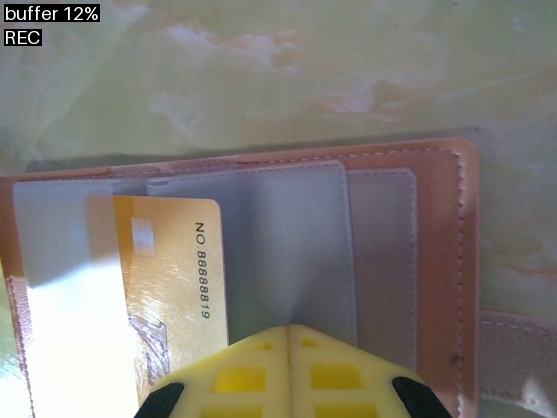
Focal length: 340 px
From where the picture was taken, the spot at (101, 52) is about 4 inches away.
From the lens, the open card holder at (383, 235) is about 3 inches away.
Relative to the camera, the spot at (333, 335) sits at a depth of 4 inches.
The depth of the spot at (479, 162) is 3 inches.
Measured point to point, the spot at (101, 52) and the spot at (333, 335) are 4 inches apart.
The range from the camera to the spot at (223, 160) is 4 inches.
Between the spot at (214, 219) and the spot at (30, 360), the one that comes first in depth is the spot at (214, 219).
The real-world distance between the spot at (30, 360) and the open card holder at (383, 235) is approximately 6 inches.
